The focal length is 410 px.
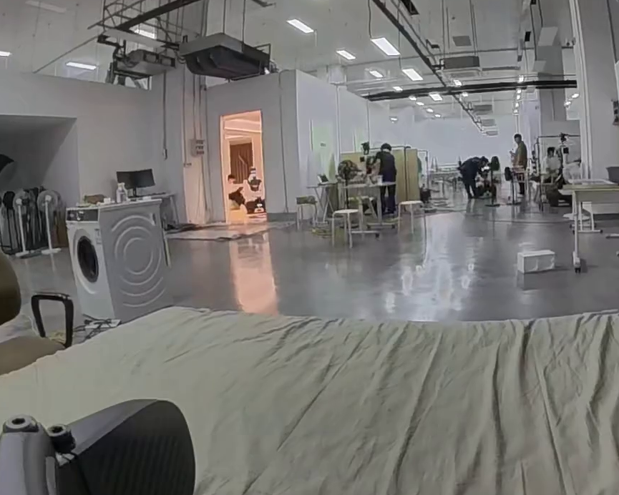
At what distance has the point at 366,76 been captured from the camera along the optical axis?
7933mm

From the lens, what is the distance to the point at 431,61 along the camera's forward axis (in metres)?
7.39

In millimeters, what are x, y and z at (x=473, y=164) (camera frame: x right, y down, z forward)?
(3010, -1534, 6985)

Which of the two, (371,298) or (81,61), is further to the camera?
(81,61)

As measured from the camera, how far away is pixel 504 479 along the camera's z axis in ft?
1.65

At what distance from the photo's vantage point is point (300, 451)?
2.200 feet

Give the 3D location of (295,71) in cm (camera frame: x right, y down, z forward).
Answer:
(-40.0, -337.2, 744.7)

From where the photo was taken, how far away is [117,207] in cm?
276.7

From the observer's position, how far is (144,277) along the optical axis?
2994 mm

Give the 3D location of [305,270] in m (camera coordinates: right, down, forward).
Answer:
(-0.050, 0.245, 4.320)

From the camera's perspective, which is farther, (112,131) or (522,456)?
(112,131)

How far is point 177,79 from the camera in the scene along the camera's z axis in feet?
25.83

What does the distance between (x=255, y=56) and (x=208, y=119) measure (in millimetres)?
1733

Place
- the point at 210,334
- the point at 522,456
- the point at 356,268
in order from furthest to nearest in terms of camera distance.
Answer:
the point at 356,268, the point at 210,334, the point at 522,456

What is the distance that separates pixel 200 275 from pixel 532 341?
4.00 metres

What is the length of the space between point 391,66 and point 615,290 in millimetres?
6763

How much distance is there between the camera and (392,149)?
729.7cm

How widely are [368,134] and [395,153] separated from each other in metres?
0.98

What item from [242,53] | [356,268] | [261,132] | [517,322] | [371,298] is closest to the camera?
[517,322]

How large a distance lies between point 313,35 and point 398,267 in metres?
6.16

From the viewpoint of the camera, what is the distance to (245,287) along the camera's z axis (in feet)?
12.71

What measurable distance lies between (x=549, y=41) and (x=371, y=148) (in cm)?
413.6
